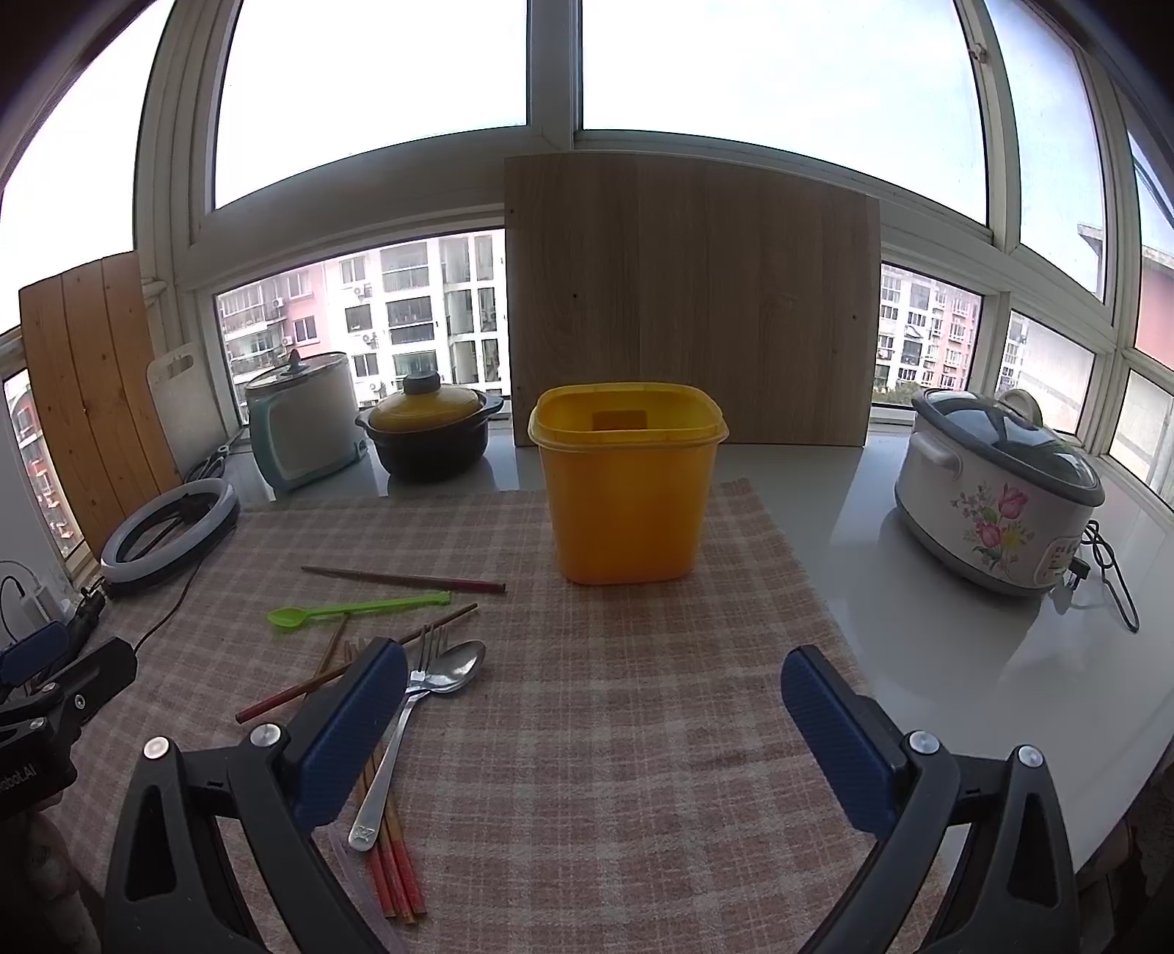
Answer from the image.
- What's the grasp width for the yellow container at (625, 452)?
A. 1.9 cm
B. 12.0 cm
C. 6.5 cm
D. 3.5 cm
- B. 12.0 cm
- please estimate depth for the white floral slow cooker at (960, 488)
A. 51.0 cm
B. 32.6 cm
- B. 32.6 cm
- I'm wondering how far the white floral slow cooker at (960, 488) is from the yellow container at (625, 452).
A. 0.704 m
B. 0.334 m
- B. 0.334 m
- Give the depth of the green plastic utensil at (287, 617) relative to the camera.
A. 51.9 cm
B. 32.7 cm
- B. 32.7 cm
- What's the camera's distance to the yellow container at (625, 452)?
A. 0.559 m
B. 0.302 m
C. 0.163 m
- B. 0.302 m
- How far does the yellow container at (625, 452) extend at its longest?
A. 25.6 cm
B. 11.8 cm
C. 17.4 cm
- C. 17.4 cm
